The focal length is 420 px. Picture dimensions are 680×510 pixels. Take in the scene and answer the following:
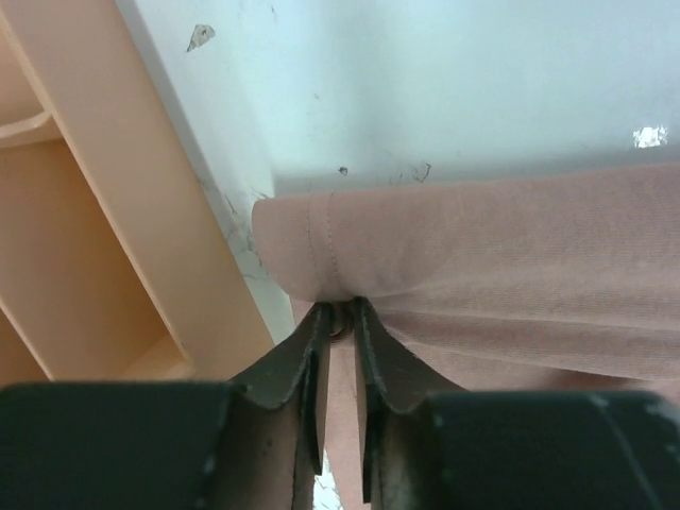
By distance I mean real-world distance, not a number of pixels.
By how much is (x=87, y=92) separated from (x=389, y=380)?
112mm

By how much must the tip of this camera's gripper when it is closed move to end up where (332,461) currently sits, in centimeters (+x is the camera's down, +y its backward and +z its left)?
(7.5, -3.9, 0.5)

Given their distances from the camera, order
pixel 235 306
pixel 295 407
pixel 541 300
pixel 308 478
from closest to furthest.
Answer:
pixel 295 407
pixel 308 478
pixel 541 300
pixel 235 306

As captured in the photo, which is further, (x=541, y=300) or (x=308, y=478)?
(x=541, y=300)

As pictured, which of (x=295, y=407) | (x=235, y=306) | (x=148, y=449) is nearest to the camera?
(x=148, y=449)

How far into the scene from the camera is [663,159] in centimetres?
11.1

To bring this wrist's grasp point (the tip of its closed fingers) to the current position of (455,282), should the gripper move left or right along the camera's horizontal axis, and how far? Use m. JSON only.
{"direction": "right", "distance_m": 0.035}

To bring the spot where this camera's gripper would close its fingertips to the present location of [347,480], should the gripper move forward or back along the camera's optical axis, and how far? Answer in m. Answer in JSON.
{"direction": "forward", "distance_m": 0.042}

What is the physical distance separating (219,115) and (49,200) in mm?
59

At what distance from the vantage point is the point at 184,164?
0.478 feet

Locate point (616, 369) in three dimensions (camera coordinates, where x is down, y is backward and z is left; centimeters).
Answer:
(3.5, -12.7, -8.4)

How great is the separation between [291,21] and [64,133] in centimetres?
7.0

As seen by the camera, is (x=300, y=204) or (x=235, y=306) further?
(x=235, y=306)

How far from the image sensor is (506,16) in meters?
0.107

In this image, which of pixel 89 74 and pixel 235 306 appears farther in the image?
pixel 235 306

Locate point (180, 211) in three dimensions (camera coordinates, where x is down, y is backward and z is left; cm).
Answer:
(-1.5, -13.9, 5.5)

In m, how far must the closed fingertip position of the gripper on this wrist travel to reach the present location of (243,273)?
0.042

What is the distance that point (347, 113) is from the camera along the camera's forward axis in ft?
0.420

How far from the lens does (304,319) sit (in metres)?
0.119

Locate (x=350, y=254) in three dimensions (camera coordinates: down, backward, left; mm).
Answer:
(-1, -127, -1)

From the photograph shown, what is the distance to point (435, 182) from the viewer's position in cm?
12.9

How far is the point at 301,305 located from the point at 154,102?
0.084 metres

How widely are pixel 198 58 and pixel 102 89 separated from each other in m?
0.031

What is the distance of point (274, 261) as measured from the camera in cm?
13.5

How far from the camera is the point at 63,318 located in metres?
0.123

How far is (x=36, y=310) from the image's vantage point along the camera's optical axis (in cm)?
11.7

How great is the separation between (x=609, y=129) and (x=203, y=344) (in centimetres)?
13.5
